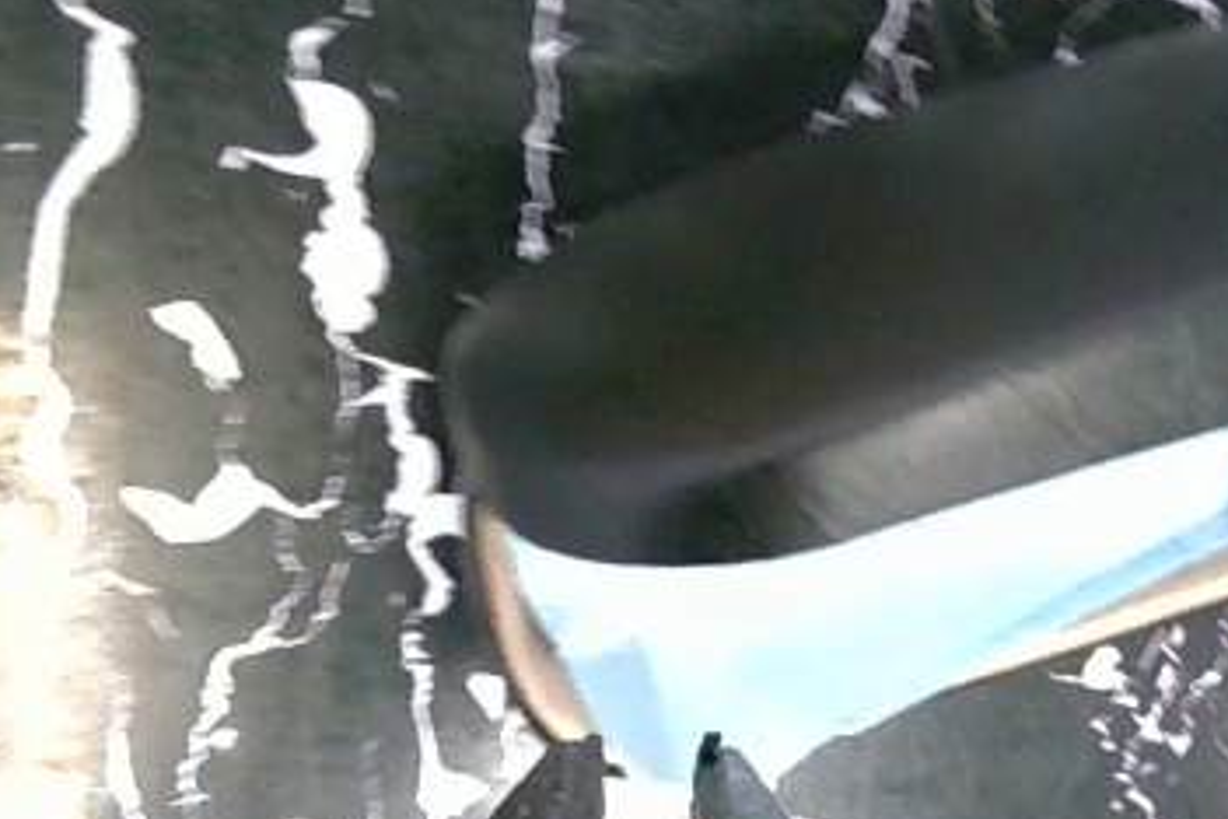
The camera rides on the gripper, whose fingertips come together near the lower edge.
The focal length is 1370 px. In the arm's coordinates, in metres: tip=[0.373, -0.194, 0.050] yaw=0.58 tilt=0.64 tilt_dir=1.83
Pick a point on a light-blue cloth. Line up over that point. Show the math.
Light-blue cloth: at (785, 652)
Going straight down, the gripper lands at: (613, 727)
Error right in the image ≈ 0.020 m
Error up in the image ≈ 0.010 m
Image right, in the arm's axes = (cos(yaw), sin(yaw)) = (cos(0.58), sin(0.58)) = (0.836, 0.548)
Image up, in the arm's axes = (-sin(yaw), cos(yaw)) = (-0.548, 0.836)
Move = error right × image right + error up × image up = 0.020 × (0.836, 0.548) + 0.010 × (-0.548, 0.836) = (0.011, 0.019) m
New position = tip + move = (0.373, -0.194) + (0.011, 0.019) = (0.384, -0.175) m
Distance to move = √(0.011² + 0.019²) = 0.022 m
Lined up before the move (within 0.02 m)? 0.022 ≥ 0.02, so no
